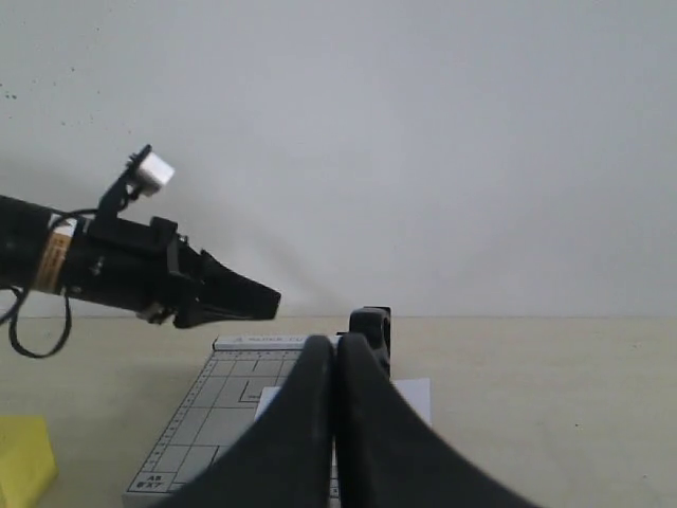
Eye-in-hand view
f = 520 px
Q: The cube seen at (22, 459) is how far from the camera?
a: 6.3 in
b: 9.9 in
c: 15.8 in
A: c: 15.8 in
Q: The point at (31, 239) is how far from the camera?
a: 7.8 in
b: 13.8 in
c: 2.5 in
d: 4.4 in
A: b: 13.8 in
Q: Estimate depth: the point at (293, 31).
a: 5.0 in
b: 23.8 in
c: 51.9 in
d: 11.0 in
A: b: 23.8 in
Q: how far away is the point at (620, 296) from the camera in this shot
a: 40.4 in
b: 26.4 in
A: b: 26.4 in
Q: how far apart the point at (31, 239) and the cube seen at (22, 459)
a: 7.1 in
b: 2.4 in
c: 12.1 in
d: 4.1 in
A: a: 7.1 in
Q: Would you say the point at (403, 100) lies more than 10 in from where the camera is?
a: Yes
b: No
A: a: Yes
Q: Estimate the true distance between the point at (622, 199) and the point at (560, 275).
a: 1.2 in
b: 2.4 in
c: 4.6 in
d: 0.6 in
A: c: 4.6 in
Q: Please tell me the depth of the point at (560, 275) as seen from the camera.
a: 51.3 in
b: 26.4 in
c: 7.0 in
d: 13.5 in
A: b: 26.4 in
